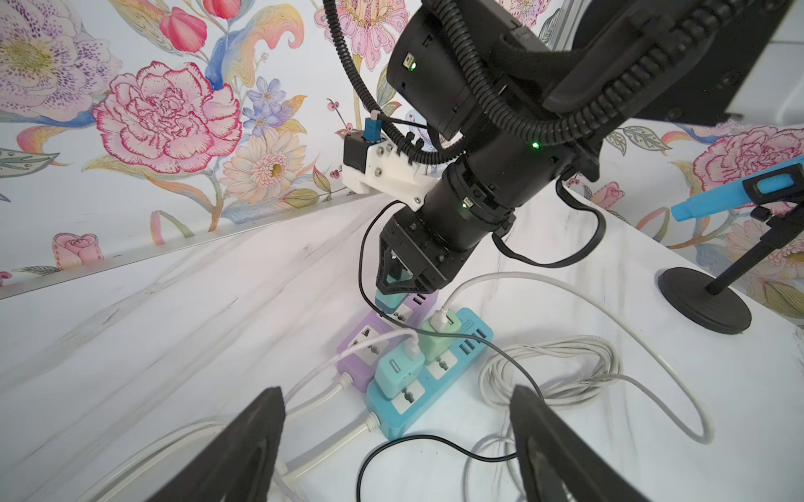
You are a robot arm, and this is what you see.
Left/right offset of the blue power strip seen at column 392, row 421 with respect to the end effector in m? Tell me briefly. About 0.006 m left, I think.
How far must I push the gripper forward so the fingertips line up with the blue power strip seen at column 392, row 421 in m? Tell me briefly. Around 0.097 m to go.
how about the blue power strip seen at column 392, row 421, up or down from the tool axis in the gripper cam? Answer in a sentence. It has to go down to point at the blue power strip seen at column 392, row 421.
